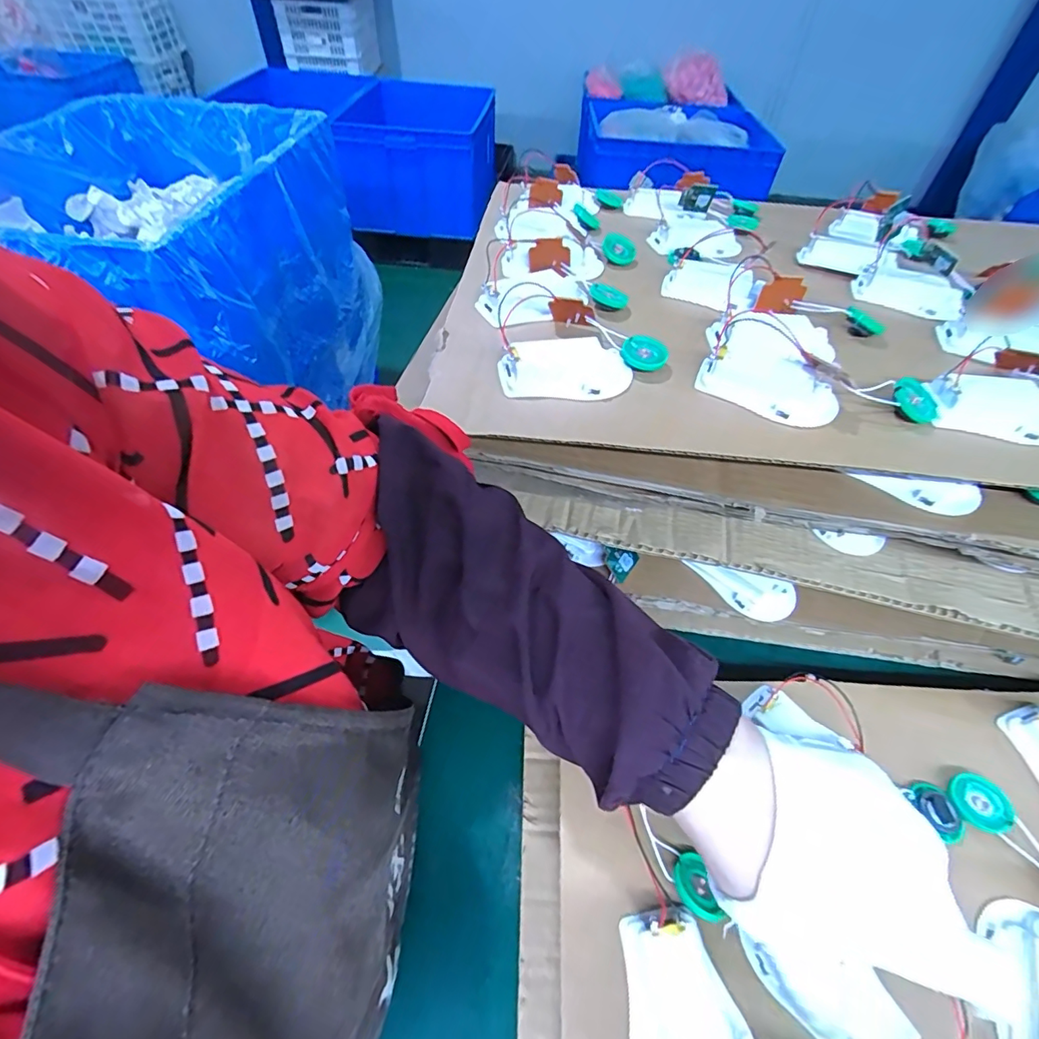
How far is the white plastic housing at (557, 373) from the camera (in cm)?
30.3
